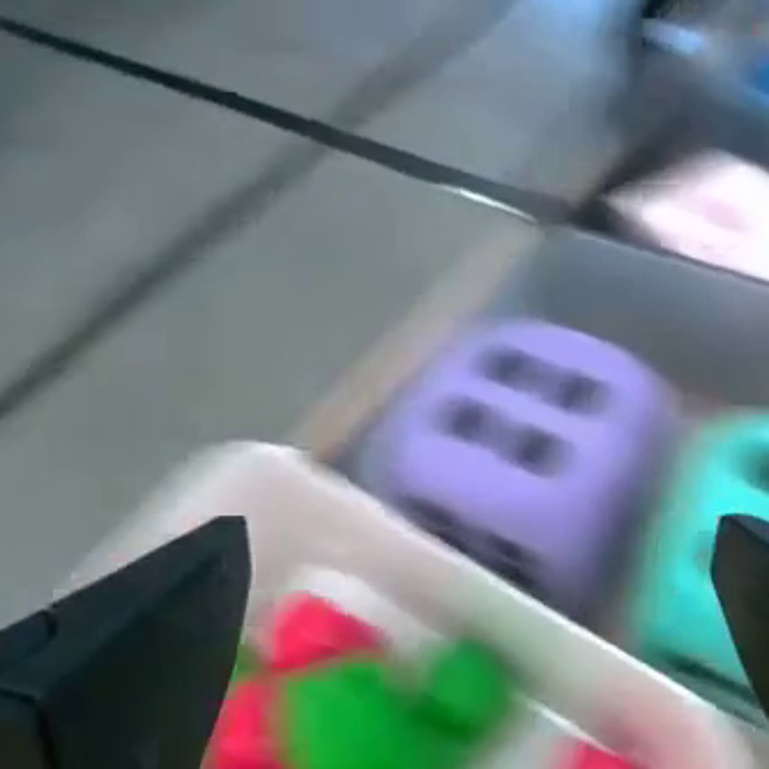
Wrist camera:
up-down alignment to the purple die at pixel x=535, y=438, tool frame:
32 mm down
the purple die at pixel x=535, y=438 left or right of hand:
Right
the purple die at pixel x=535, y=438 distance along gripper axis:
128 mm
